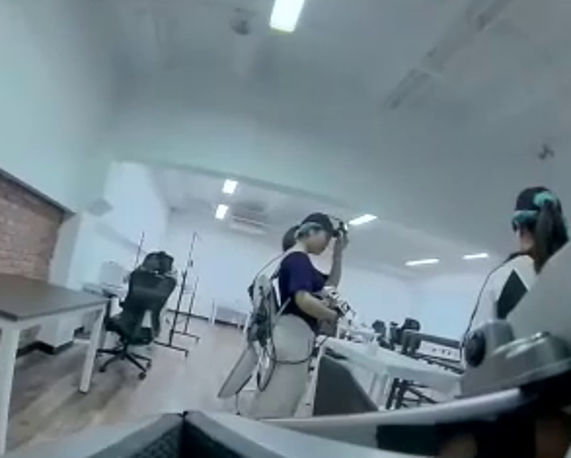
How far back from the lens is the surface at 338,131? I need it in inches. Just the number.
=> 122.6
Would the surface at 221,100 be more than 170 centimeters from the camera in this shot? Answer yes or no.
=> yes
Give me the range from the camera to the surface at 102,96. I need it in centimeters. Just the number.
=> 224.5
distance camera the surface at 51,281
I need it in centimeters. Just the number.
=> 197.8
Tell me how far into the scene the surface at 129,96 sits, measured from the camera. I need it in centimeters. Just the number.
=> 257.4
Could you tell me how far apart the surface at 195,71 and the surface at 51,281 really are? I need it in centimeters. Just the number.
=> 251.8
